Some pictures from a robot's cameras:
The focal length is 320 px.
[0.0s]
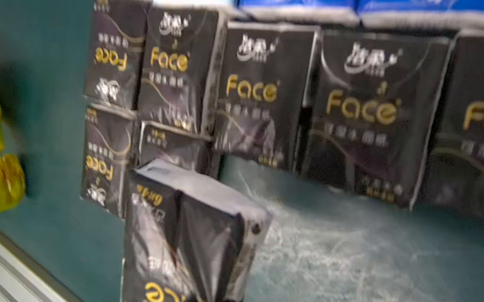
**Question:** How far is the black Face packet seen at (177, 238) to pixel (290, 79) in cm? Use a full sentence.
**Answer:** The black Face packet seen at (177, 238) and pixel (290, 79) are 9.1 cm apart.

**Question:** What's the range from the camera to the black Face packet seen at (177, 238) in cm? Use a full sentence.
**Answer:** The estimated depth of the black Face packet seen at (177, 238) from the camera is 8.8 cm.

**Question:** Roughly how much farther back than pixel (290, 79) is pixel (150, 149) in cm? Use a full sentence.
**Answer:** The additional distance from the camera to pixel (150, 149), beyond pixel (290, 79), is 3.3 cm.

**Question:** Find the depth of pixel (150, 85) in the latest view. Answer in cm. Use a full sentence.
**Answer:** From where the picture was taken, pixel (150, 85) in the latest view is about 18.0 cm away.

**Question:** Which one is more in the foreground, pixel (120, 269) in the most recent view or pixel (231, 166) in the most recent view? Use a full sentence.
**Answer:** When pixel (120, 269) in the most recent view and pixel (231, 166) in the most recent view are compared by distance to the camera, the closer is pixel (231, 166) in the most recent view.

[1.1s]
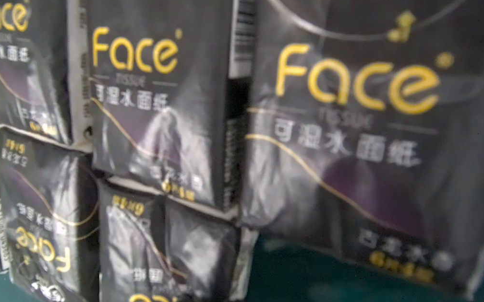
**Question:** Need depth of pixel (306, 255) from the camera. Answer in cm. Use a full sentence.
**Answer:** In camera coordinates, pixel (306, 255) has a depth of 9.6 cm.

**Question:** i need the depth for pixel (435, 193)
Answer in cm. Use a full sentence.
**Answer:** The depth at pixel (435, 193) is 6.1 cm.

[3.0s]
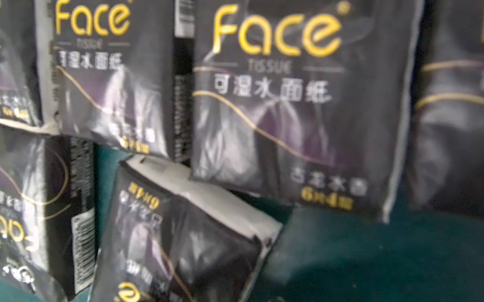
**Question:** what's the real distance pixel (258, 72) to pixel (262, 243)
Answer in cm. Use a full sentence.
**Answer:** The distance of pixel (258, 72) from pixel (262, 243) is about 4.1 cm.

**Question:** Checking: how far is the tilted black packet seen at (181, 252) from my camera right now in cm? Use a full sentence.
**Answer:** The depth of the tilted black packet seen at (181, 252) is 8.7 cm.

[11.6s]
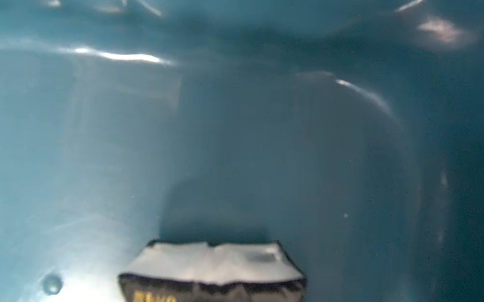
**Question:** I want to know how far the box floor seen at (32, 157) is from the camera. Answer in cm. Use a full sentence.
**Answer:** In this image, the depth of the box floor seen at (32, 157) is roughly 8.7 cm.

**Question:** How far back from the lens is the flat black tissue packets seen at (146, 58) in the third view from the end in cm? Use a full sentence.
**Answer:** Along the camera's viewing axis, the flat black tissue packets seen at (146, 58) in the third view from the end is 7.4 cm out.

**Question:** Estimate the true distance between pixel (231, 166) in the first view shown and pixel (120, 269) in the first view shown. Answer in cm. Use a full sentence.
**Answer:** The vector from pixel (231, 166) in the first view shown to pixel (120, 269) in the first view shown has a length of 11.9 cm.

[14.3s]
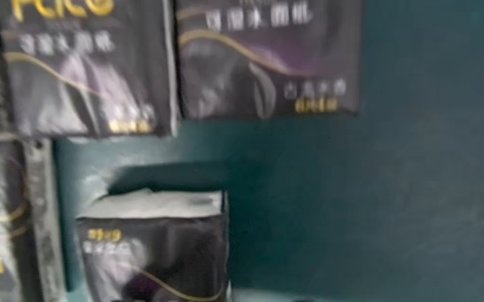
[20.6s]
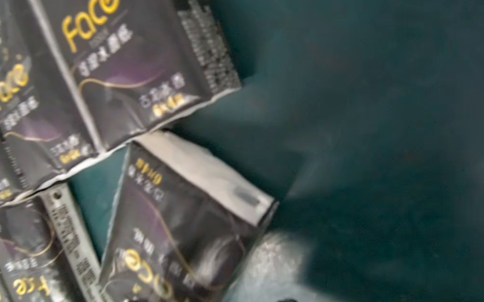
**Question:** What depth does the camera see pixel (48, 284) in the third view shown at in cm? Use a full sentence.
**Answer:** Relative to the camera, pixel (48, 284) in the third view shown sits at a depth of 11.0 cm.

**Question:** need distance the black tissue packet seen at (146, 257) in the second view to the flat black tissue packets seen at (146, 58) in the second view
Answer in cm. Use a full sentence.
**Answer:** Between the black tissue packet seen at (146, 257) in the second view and the flat black tissue packets seen at (146, 58) in the second view, the distance is 5.0 cm.

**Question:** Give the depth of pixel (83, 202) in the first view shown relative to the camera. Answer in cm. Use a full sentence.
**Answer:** Measured from the camera, pixel (83, 202) in the first view shown is 24.2 cm away.

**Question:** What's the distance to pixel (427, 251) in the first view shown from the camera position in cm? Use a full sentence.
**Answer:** Pixel (427, 251) in the first view shown appears at a camera distance of 15.8 cm.

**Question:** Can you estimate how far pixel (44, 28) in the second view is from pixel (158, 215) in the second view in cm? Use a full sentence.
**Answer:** A string stretched from pixel (158, 215) in the second view to pixel (44, 28) in the second view would measure 5.9 cm.

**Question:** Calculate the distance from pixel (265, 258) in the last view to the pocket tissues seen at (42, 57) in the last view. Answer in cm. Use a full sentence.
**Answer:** A string stretched from pixel (265, 258) in the last view to the pocket tissues seen at (42, 57) in the last view would measure 9.8 cm.

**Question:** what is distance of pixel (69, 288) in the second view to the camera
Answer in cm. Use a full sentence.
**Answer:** The picture puts pixel (69, 288) in the second view at a depth of 10.5 cm.

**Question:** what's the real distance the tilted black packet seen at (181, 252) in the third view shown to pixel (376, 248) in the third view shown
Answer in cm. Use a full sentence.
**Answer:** A straight line from the tilted black packet seen at (181, 252) in the third view shown to pixel (376, 248) in the third view shown would be 5.2 cm long.

